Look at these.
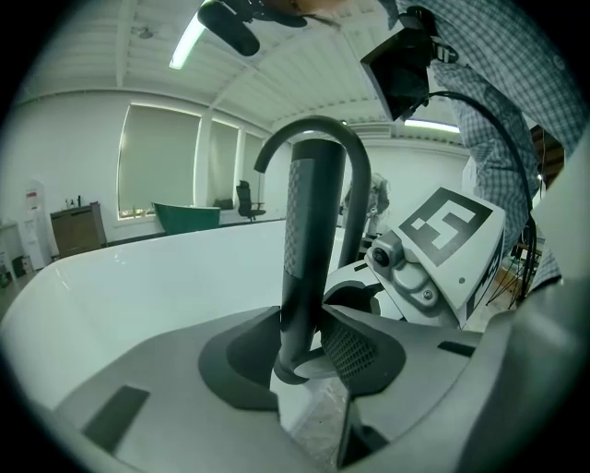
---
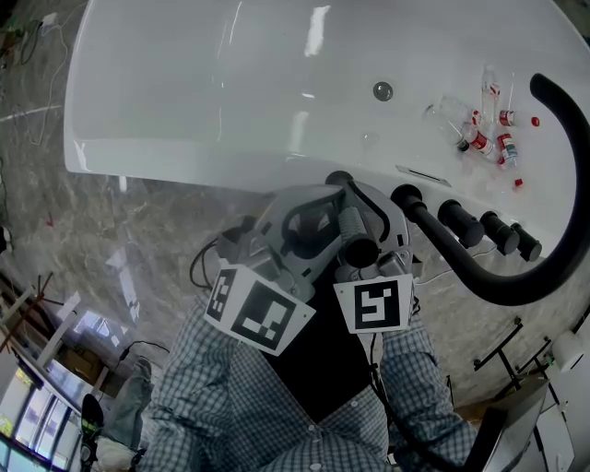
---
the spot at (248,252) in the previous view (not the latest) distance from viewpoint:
58 centimeters
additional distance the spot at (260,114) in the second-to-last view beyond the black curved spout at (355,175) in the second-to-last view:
271 centimeters
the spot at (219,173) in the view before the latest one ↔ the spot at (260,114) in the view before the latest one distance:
186 centimeters
